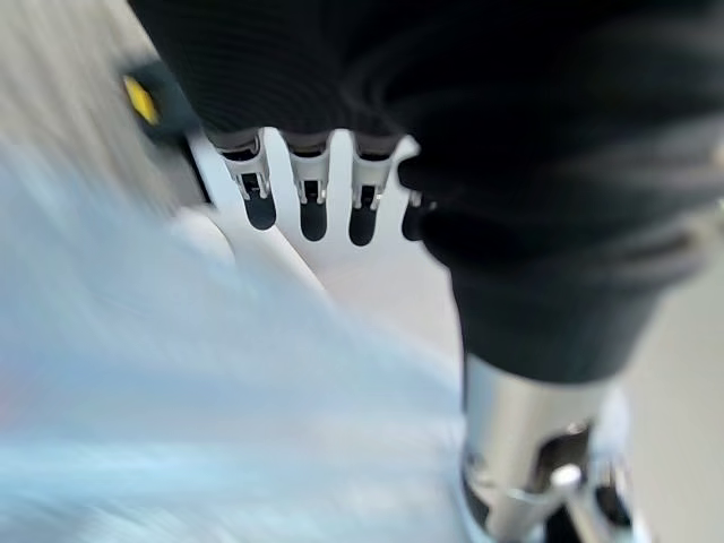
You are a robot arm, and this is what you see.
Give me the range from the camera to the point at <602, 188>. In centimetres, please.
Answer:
4.5 cm
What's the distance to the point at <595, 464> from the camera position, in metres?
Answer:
0.150 m
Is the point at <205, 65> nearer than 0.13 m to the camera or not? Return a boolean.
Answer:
True
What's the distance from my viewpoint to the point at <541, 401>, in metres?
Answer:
0.068 m
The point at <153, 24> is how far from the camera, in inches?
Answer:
3.2 in
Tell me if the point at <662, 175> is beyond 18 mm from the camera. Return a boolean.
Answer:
True
